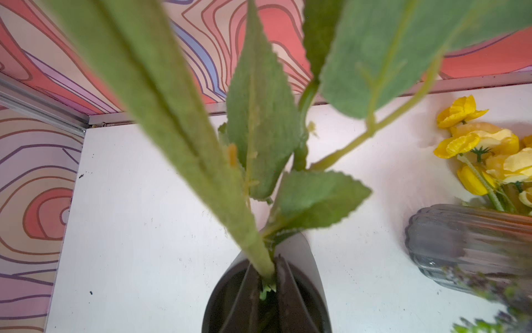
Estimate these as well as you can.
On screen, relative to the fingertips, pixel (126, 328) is lower.
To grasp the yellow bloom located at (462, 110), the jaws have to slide right.
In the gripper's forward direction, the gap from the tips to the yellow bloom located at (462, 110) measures 236 mm.
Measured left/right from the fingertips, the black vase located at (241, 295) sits 10 mm to the left.
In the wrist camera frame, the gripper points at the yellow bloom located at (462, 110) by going up.
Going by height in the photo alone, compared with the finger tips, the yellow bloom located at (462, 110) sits higher.
